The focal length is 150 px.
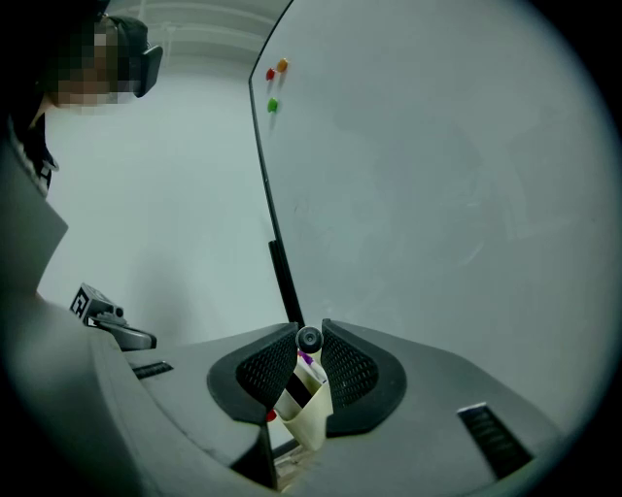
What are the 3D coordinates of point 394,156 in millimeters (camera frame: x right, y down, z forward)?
(56, -60, 82)

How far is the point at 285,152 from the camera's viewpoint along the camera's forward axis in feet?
0.631

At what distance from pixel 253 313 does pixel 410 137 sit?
0.704m

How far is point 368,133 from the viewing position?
91mm

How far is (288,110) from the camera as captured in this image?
16.7 cm

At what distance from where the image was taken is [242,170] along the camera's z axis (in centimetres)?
70.2

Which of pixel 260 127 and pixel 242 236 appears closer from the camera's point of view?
pixel 260 127

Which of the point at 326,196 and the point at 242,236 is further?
the point at 242,236

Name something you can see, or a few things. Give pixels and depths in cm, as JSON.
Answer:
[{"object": "whiteboard marker", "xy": [309, 340], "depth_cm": 9.7}]

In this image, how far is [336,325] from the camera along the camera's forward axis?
9.5cm

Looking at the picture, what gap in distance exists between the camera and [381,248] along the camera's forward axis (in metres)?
0.104

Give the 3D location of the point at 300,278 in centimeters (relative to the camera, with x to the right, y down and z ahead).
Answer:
(-1.5, 4.7, 21.5)

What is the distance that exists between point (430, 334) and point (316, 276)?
132 mm

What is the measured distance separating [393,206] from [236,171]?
830 millimetres

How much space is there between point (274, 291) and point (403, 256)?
652 mm

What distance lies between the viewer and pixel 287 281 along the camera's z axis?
247mm

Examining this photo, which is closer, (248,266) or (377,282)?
(377,282)

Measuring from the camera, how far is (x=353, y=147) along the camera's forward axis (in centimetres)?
10.5
